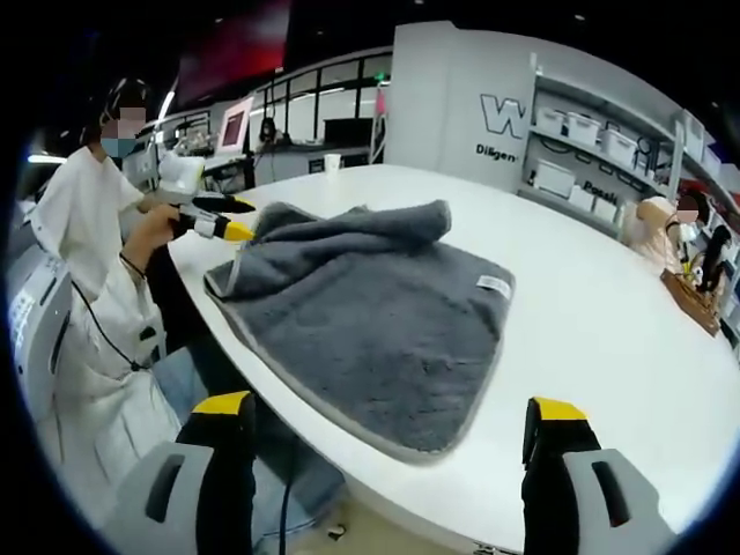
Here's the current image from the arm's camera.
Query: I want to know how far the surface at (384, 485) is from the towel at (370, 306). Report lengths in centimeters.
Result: Close to 18.2 centimetres.
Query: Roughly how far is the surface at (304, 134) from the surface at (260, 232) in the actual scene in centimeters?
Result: approx 476.5 centimetres
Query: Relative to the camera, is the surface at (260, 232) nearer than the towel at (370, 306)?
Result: No
